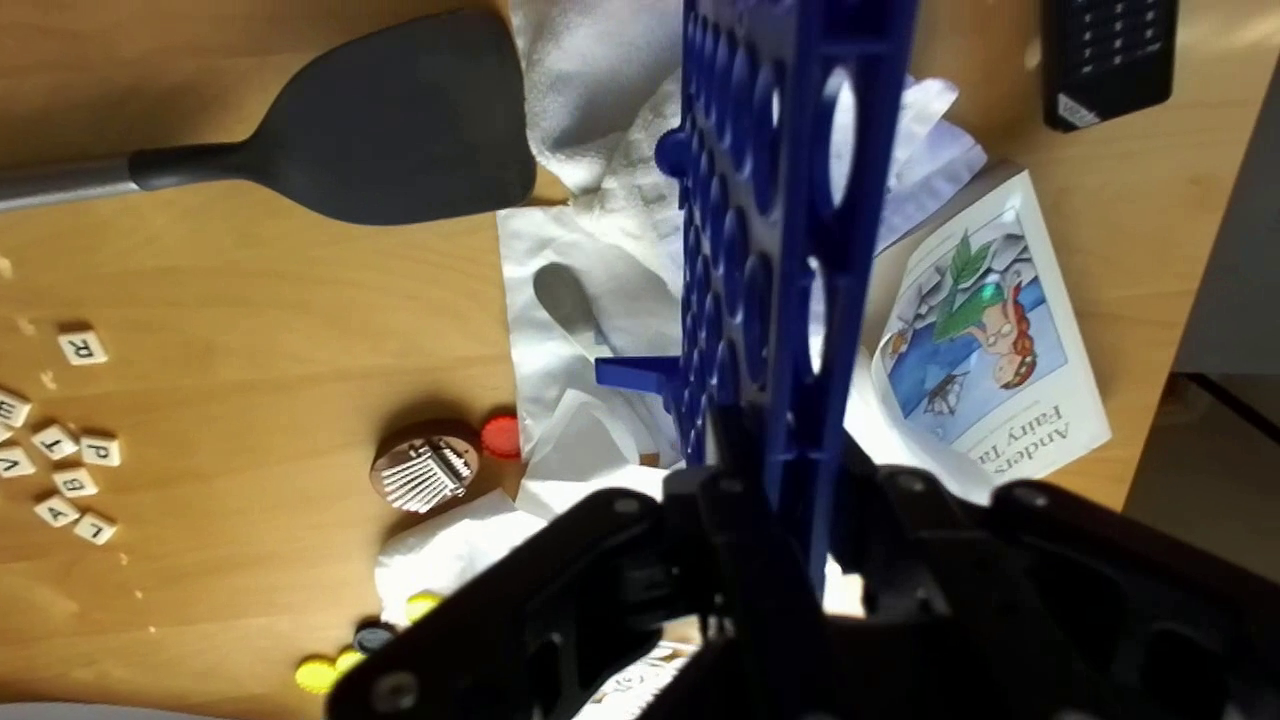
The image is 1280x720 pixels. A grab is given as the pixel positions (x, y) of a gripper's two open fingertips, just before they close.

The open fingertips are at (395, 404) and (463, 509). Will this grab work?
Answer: No

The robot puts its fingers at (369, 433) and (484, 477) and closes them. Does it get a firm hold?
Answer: Yes

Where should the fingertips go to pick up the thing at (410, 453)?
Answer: [[370, 490], [488, 429]]

